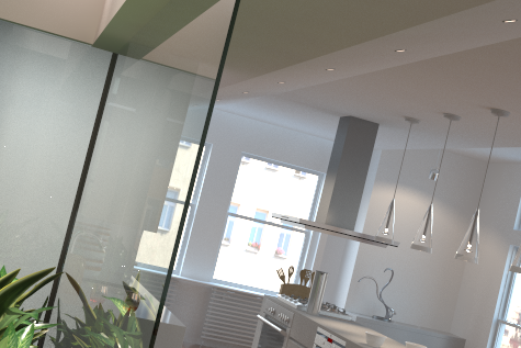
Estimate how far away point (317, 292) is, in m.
7.90
